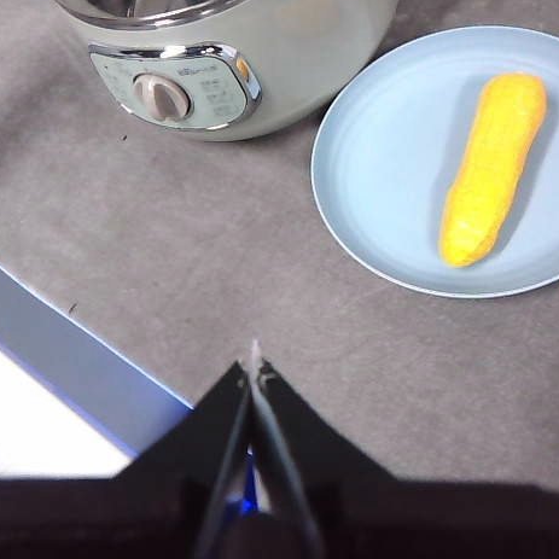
Can you tell me whether the blue plate or the corn is closer to the camera? Tell me briefly.

Should be the corn.

Can u tell how long the corn is
[cm] Roughly is fine. Tell me briefly.

Maybe 13 cm.

